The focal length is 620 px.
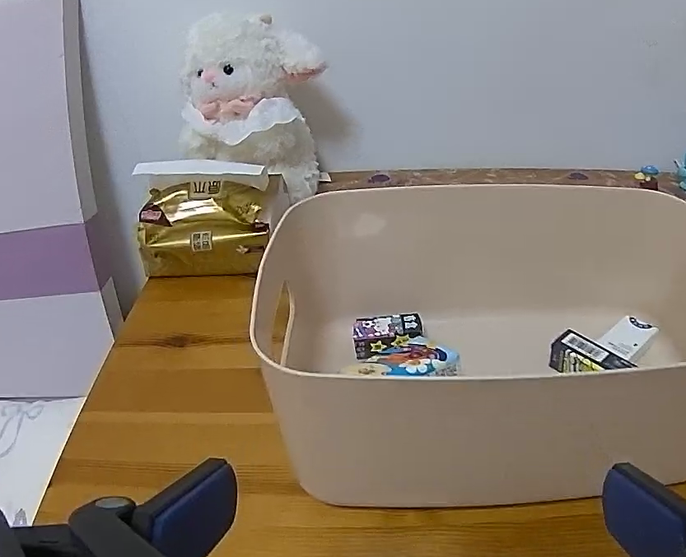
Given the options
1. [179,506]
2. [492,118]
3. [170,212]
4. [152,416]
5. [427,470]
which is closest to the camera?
[179,506]

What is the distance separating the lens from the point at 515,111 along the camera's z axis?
72.0cm

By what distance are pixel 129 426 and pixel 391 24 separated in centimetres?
51.8

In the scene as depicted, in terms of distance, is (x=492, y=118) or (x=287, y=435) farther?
(x=492, y=118)

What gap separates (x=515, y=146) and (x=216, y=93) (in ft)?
1.230

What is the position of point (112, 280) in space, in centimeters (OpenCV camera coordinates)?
(-30.9, -0.1, 78.0)

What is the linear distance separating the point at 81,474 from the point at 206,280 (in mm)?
239

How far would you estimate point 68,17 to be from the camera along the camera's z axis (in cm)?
63.7

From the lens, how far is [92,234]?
0.728 meters

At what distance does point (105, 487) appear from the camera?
1.228 ft

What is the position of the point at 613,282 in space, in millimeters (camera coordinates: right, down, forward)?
(215, 1, 456)

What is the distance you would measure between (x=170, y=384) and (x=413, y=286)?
0.664ft

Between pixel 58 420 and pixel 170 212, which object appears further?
pixel 58 420

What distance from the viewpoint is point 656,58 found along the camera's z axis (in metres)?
0.666

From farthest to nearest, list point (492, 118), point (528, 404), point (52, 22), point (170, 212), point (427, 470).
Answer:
point (492, 118) → point (52, 22) → point (170, 212) → point (427, 470) → point (528, 404)

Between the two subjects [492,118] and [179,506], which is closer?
[179,506]

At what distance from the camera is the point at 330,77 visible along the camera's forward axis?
71.0 centimetres

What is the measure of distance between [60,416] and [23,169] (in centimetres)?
34.0

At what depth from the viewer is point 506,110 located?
28.36 inches

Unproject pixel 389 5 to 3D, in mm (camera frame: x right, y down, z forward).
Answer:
(47, -317, 660)

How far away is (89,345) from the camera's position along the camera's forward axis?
0.772 metres

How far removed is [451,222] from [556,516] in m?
0.222

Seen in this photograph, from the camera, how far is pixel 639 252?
0.436 metres
